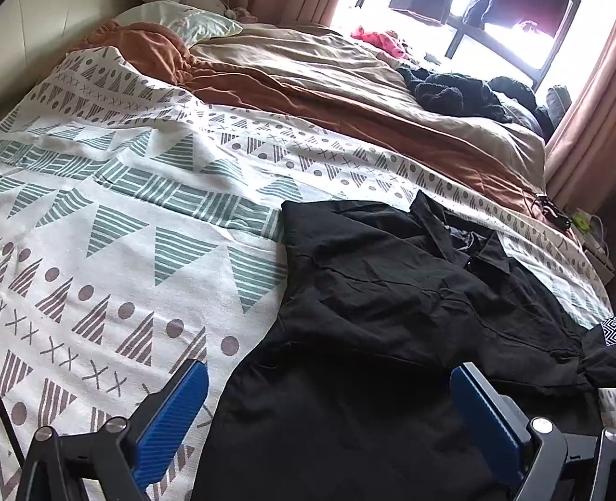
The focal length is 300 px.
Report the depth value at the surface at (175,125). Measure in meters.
0.39 m
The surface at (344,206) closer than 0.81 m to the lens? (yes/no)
yes
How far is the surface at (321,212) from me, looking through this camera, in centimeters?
33 cm
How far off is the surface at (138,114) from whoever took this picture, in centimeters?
43 cm
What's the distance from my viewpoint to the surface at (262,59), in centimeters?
73 cm
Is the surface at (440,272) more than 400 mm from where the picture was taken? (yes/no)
no
